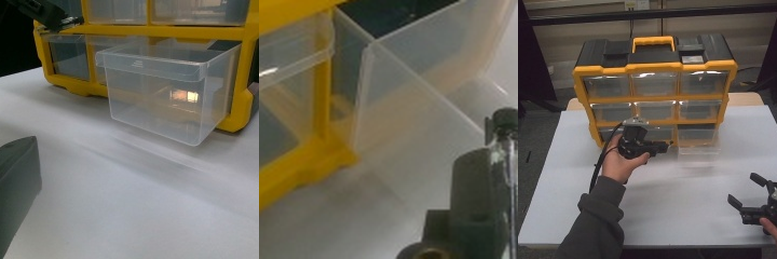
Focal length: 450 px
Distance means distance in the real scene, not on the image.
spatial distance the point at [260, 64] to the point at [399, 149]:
69mm
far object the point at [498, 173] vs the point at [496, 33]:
The point at [496, 33]
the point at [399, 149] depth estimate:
204mm
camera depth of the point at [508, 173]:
89mm
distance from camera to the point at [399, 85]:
176mm
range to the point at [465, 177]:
88mm
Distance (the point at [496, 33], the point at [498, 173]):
196mm
